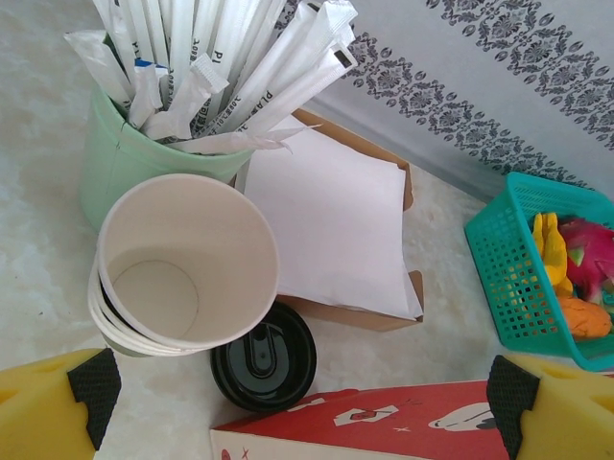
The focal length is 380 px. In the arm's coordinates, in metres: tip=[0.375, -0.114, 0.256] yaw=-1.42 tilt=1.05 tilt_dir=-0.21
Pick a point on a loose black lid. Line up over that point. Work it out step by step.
Loose black lid: at (264, 359)
Going straight down, the gripper lands at: (126, 409)
Offset right in the image ≈ 0.098 m
Offset up in the image ≈ 0.043 m
Image right, in the arm's axes = (cos(yaw), sin(yaw)) = (cos(-1.42), sin(-1.42)) = (0.150, -0.989)
Image up, in the arm's axes = (-sin(yaw), cos(yaw)) = (0.989, 0.150)
Move = offset right × image right + offset up × image up = 0.098 × (0.150, -0.989) + 0.043 × (0.989, 0.150) = (0.057, -0.090) m
Target = tip + move = (0.375, -0.114) + (0.057, -0.090) = (0.432, -0.204) m
Distance to move = √(0.057² + (-0.090)²) = 0.107 m
Lined up before moving (within 0.02 m)? 0.107 ≥ 0.02, so no
